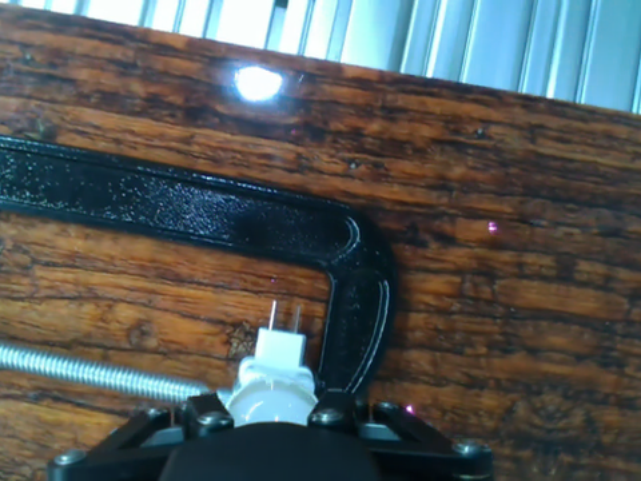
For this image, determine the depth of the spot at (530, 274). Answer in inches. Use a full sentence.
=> Along the camera's viewing axis, the spot at (530, 274) is 15.4 in out.
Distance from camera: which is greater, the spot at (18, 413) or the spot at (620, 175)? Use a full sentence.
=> Of the spot at (18, 413) and the spot at (620, 175), the one with the larger depth is the spot at (620, 175).
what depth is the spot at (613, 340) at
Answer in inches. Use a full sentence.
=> The distance between the lens and the spot at (613, 340) is 15.6 in.
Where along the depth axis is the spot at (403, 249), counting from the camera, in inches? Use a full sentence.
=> The spot at (403, 249) has a depth from the camera of 15.0 in.
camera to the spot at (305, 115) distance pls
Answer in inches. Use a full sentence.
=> The spot at (305, 115) appears at a camera distance of 14.9 in.
